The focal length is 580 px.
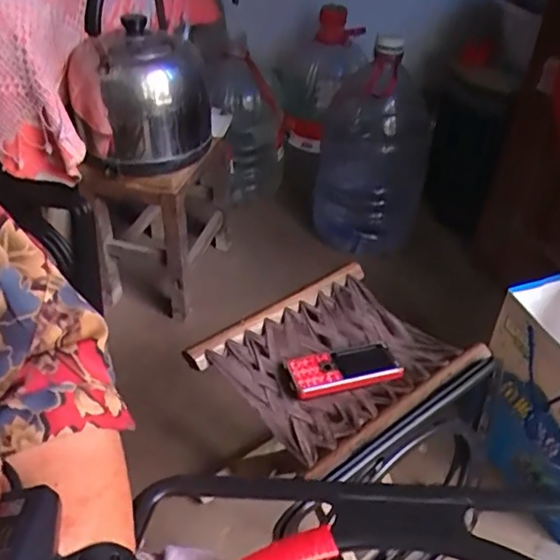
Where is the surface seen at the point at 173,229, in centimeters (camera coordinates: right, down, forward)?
(-19.3, -9.2, 105.4)

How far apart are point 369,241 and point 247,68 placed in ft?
1.64

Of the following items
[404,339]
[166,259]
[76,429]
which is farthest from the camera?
[166,259]

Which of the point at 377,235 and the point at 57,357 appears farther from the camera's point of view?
the point at 377,235

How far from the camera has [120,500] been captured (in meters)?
0.29

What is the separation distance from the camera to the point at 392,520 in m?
0.34

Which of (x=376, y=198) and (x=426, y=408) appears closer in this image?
(x=426, y=408)

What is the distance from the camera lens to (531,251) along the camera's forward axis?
1.18 meters

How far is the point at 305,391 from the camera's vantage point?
0.64 meters

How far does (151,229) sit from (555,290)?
0.92m

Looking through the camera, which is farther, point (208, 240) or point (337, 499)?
point (208, 240)

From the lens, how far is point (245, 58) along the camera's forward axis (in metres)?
1.38

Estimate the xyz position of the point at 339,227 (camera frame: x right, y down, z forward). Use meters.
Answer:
(0.147, -0.130, 1.436)

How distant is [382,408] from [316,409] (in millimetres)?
71

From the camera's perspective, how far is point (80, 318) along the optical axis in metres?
0.34

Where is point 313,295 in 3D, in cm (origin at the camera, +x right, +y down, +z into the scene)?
(4.5, 2.1, 78.8)

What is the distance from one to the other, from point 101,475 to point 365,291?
0.57 m

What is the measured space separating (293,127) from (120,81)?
2.308 feet

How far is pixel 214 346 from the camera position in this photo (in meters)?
0.70

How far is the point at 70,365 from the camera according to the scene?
321 mm

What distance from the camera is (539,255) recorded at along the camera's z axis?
3.867 feet

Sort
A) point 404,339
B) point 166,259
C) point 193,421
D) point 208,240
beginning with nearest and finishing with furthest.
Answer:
point 404,339 → point 193,421 → point 166,259 → point 208,240

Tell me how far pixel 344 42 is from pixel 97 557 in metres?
1.35
